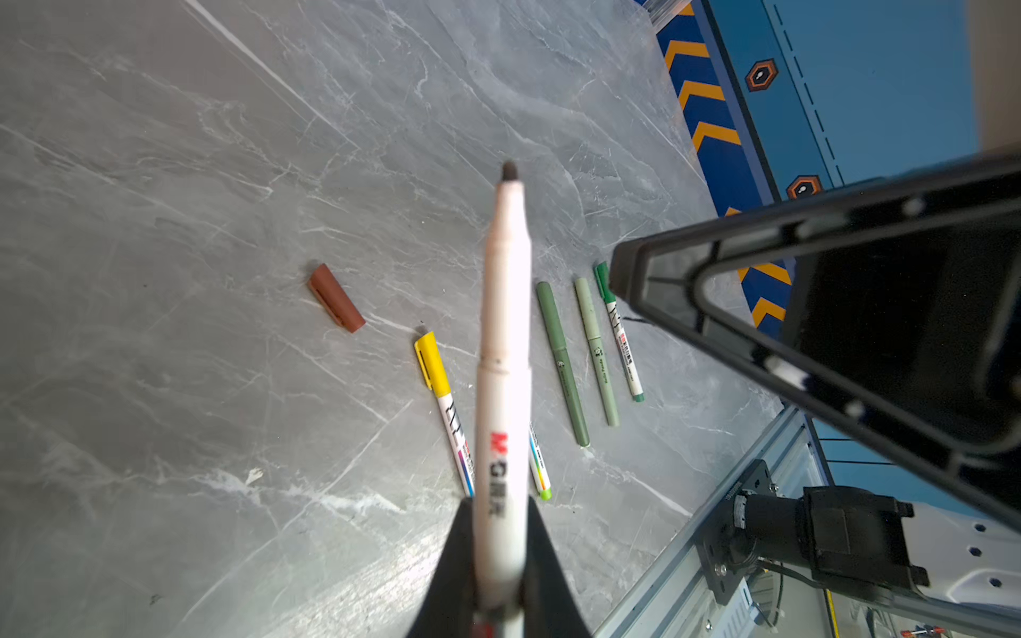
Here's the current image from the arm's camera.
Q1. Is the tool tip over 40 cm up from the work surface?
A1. no

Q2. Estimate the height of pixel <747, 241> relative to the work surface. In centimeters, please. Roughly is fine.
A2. Its height is 21 cm.

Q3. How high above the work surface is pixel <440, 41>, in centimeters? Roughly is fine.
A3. Its height is 0 cm.

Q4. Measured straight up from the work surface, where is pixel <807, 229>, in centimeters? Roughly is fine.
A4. Its height is 22 cm.

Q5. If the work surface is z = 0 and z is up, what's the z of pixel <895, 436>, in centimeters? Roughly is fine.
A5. Its height is 22 cm.

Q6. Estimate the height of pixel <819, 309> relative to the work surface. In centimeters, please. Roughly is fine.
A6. It's 20 cm up.

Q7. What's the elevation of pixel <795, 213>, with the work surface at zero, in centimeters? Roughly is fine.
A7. It's 22 cm up.

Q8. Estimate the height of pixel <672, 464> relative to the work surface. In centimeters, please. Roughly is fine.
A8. Its height is 0 cm.

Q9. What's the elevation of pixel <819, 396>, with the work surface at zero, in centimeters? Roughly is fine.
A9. It's 21 cm up.

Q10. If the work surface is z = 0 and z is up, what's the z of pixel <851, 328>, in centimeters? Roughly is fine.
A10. Its height is 21 cm.

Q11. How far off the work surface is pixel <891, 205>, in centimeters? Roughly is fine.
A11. It's 23 cm up.

